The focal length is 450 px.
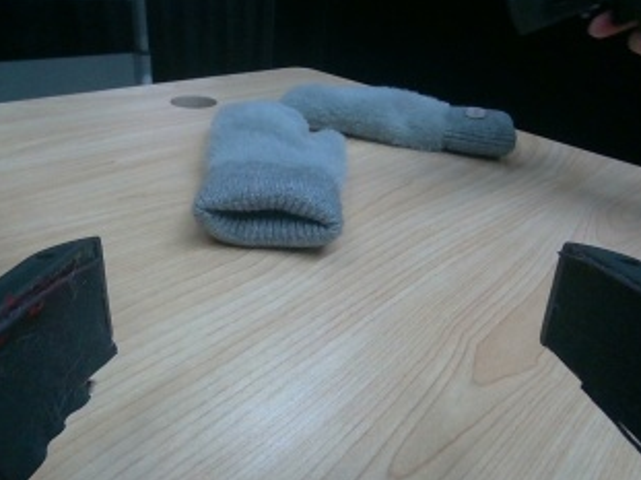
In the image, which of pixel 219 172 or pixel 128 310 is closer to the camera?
pixel 128 310

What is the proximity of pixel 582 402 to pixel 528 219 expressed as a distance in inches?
6.47

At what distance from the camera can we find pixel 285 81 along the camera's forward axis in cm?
59.9

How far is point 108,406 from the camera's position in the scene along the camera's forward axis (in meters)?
0.152

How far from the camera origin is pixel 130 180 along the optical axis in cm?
30.4

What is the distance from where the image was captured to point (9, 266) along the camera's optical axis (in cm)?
20.9

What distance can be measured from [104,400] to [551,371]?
0.589 feet

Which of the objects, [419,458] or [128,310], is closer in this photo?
[419,458]

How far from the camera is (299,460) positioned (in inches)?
5.73

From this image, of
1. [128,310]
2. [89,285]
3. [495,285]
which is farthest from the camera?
[495,285]

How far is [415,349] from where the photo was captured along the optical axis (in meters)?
0.198

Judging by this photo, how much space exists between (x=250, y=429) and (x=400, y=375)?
65mm

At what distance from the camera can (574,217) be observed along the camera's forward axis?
332 millimetres

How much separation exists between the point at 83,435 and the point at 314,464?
77 mm

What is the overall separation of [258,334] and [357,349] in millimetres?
43

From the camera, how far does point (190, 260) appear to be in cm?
23.2

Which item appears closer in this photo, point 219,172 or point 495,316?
point 495,316

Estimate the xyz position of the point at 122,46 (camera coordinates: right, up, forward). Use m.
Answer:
(-0.666, 0.652, 1.451)

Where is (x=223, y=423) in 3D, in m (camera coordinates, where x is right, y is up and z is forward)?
(-0.034, -0.064, 0.153)

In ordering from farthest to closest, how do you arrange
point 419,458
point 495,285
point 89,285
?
point 495,285
point 419,458
point 89,285

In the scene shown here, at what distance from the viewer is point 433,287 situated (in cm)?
23.8

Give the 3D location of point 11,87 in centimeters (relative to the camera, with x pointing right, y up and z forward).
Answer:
(-90.1, 44.5, 122.8)

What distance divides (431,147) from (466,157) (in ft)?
0.107
